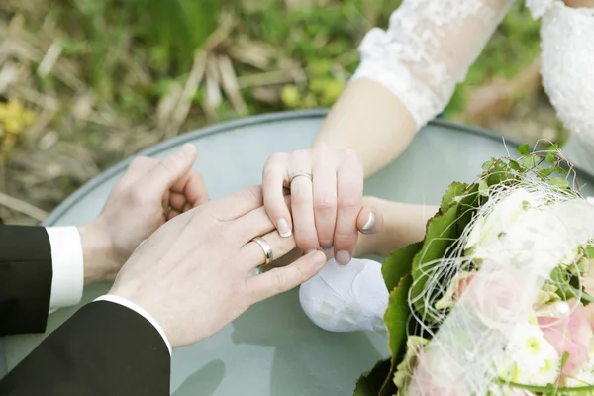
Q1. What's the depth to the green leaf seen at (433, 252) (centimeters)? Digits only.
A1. 69.7

